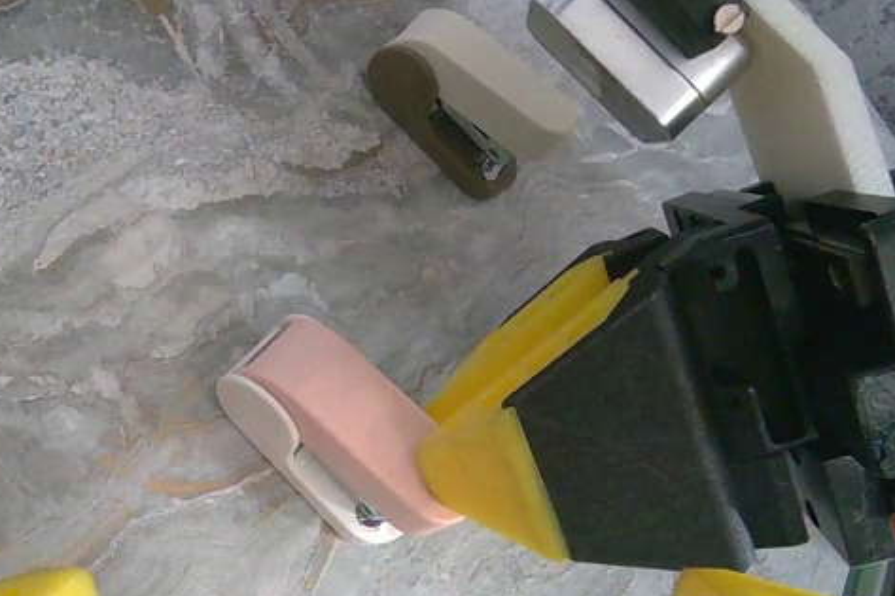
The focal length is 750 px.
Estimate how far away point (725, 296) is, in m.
0.138
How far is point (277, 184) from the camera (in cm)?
22.6
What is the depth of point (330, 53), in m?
0.252
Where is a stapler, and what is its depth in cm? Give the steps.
Position in the image: (330, 426)
Opposite edges: (258, 345), (436, 530)
Span in pixels = √((436 - 258)² + (530 - 345)²) = 257 px
Real span ≈ 6.2 cm
Depth = focal length · real span / span in pixels = 750 · 6.2 / 257 = 18.1 cm
